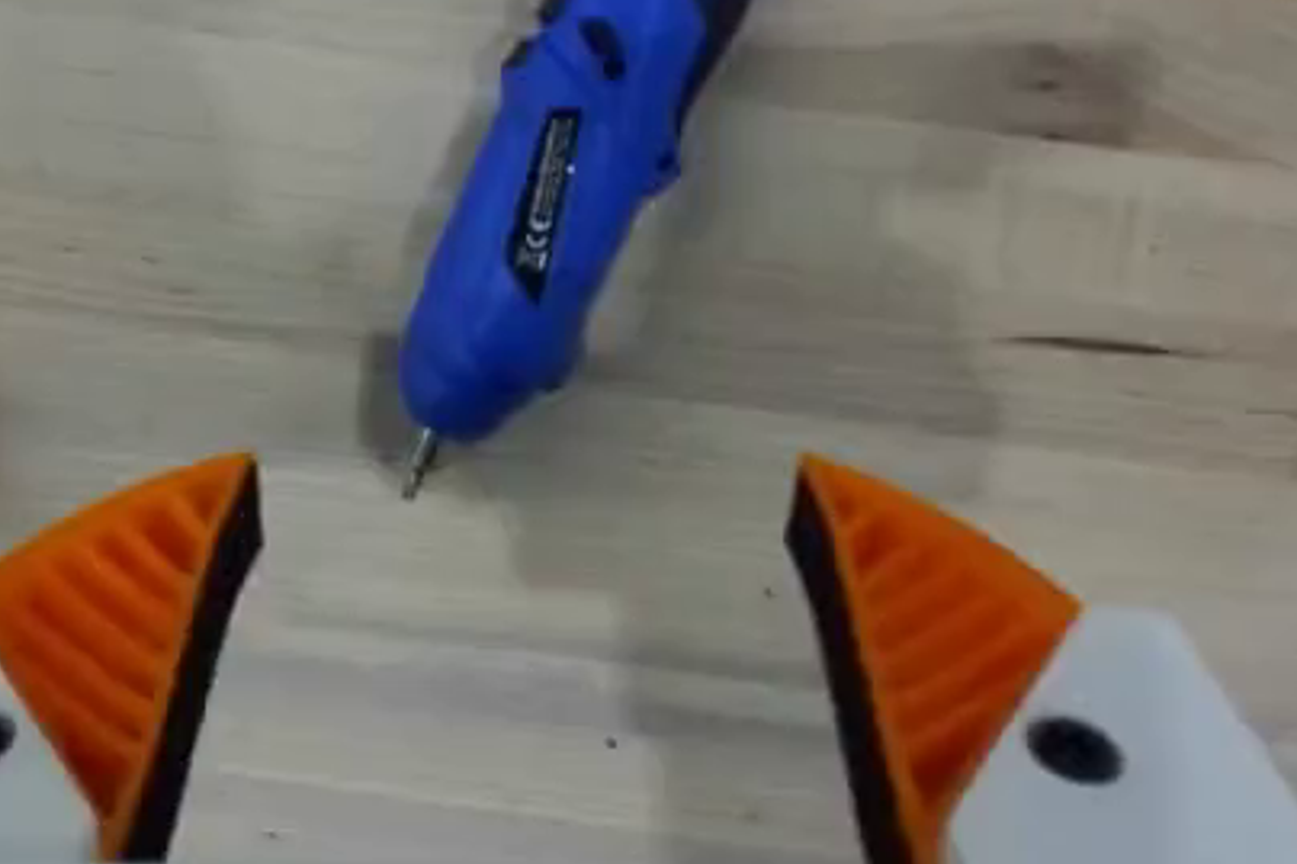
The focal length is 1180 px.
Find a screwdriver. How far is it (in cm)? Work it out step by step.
Position in the image: (576, 155)
Edge pixels: (488, 127), (659, 194)
Span in pixels = √((659 - 488)² + (194 - 127)²) = 184 px
Actual span ≈ 5.1 cm
Distance from the camera = focal length × actual span / span in pixels = 1180 × 5.1 / 184 = 32.7 cm
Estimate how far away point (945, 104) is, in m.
0.347
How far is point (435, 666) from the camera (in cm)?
38.0
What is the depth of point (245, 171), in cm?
35.9
